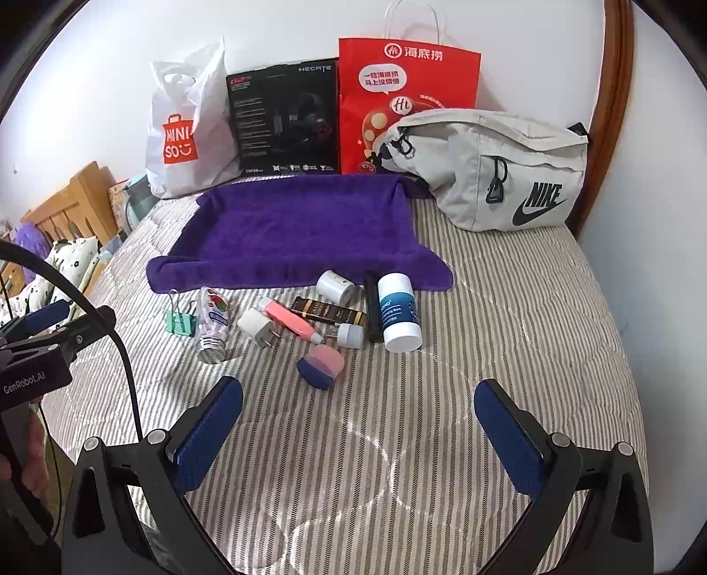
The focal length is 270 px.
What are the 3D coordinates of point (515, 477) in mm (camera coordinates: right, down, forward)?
(51, 58, 64)

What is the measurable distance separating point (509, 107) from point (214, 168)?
62.1 centimetres

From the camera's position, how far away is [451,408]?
8.78 inches

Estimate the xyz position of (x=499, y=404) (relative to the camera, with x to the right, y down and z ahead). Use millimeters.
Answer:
(51, 37, 84)

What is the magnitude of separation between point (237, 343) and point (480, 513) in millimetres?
289

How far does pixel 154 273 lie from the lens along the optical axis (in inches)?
11.23

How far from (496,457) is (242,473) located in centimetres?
22.3

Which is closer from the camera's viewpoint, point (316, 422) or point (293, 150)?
point (316, 422)

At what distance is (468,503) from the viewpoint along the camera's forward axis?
16.7 cm

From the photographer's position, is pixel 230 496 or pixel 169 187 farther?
pixel 169 187

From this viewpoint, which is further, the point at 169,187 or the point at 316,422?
the point at 169,187

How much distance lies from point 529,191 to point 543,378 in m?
0.26

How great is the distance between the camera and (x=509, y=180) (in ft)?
1.00

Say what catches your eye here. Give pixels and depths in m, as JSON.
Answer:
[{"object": "grey waist bag", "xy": [491, 168], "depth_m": 0.299}, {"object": "sponge", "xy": [321, 364], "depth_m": 0.234}]

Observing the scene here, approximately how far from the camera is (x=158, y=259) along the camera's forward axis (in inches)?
11.34

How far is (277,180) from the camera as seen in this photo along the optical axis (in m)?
0.41

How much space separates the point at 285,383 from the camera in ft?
0.79

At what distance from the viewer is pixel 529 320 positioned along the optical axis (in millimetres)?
282
